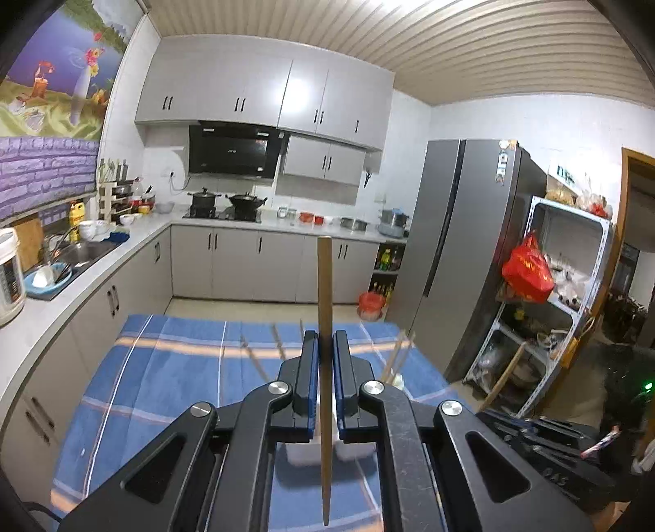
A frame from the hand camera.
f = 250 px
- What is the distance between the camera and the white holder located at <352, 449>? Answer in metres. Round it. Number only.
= 0.3
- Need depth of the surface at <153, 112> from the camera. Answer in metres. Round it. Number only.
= 1.5
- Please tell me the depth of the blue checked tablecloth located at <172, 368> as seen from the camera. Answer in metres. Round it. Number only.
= 0.4
